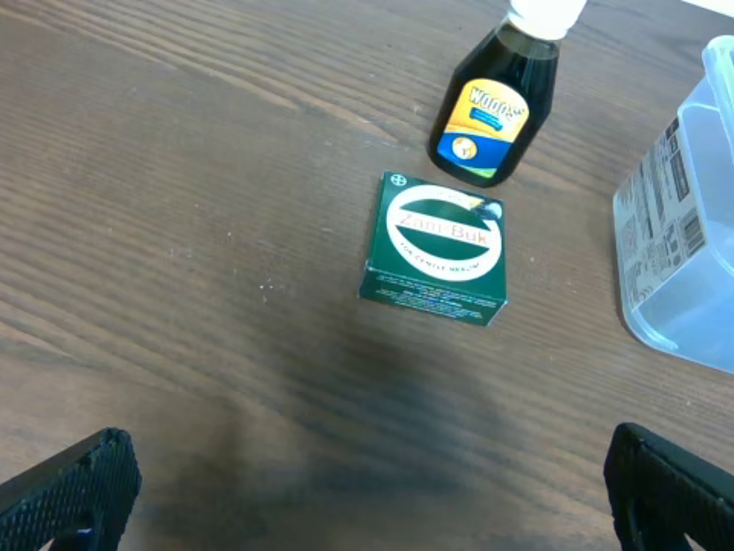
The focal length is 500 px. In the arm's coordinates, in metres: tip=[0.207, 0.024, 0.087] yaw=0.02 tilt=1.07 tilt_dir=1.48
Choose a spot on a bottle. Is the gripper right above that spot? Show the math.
Bottle: pixel (497, 101)
Where the gripper would land: (299, 528)
Gap right in the picture ~ 0.079 m
Gap up in the picture ~ 0.186 m
Picture right, in the arm's axes = (cos(yaw), sin(yaw)) = (cos(0.02), sin(0.02)) = (1.000, 0.020)
Picture up, in the arm's axes = (-sin(yaw), cos(yaw)) = (-0.020, 1.000)
Move = gap right * picture right + gap up * picture up = 0.079 * (1.000, 0.020) + 0.186 * (-0.020, 1.000) = (0.075, 0.188) m
Target = tip + move = (0.207, 0.024) + (0.075, 0.188) = (0.282, 0.212) m
Distance to move = sqrt(0.075**2 + 0.188**2) = 0.202 m
Lined up (within 0.02 m)? 0.202 >= 0.02, so no
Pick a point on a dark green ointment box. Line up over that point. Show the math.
Dark green ointment box: pixel (436, 262)
Where the gripper would land: (299, 528)
Gap right in the picture ~ 0.051 m
Gap up in the picture ~ 0.106 m
Picture right, in the arm's axes = (cos(yaw), sin(yaw)) = (cos(0.02), sin(0.02)) = (1.000, 0.020)
Picture up, in the arm's axes = (-sin(yaw), cos(yaw)) = (-0.020, 1.000)
Move = gap right * picture right + gap up * picture up = 0.051 * (1.000, 0.020) + 0.106 * (-0.020, 1.000) = (0.049, 0.107) m
Target = tip + move = (0.207, 0.024) + (0.049, 0.107) = (0.256, 0.131) m
Distance to move = sqrt(0.049**2 + 0.107**2) = 0.118 m
Lined up already (within 0.02 m)? 0.118 >= 0.02, so no
